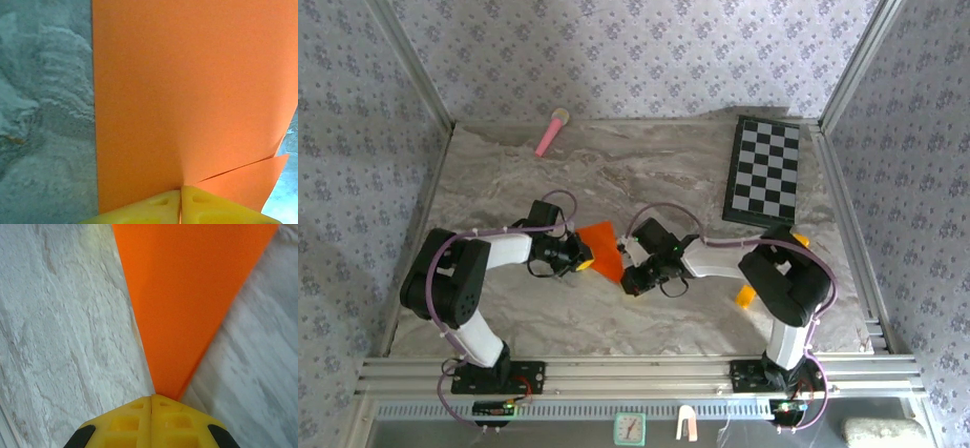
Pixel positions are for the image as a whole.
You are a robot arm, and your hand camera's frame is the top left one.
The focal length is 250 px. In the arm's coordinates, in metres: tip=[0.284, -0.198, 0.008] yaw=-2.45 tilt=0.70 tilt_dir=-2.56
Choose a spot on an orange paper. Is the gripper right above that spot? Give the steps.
Orange paper: pixel (207, 68)
Going straight down, the gripper lands at: (175, 200)
Offset right in the picture: about 0.005 m
Offset up in the picture: about 0.052 m
Picture right, in the arm's axes = (cos(yaw), sin(yaw)) = (cos(-2.45), sin(-2.45)) = (-0.770, -0.638)
Picture up, in the arm's axes = (-sin(yaw), cos(yaw)) = (0.638, -0.770)
Move = offset right * picture right + offset up * picture up = 0.005 * (-0.770, -0.638) + 0.052 * (0.638, -0.770) = (0.029, -0.043) m
Goal = tip + move = (0.284, -0.198) + (0.029, -0.043) = (0.313, -0.241) m
Length of the move = sqrt(0.029^2 + (-0.043)^2) = 0.052 m
Lined up (within 0.02 m)? 0.052 >= 0.02, so no
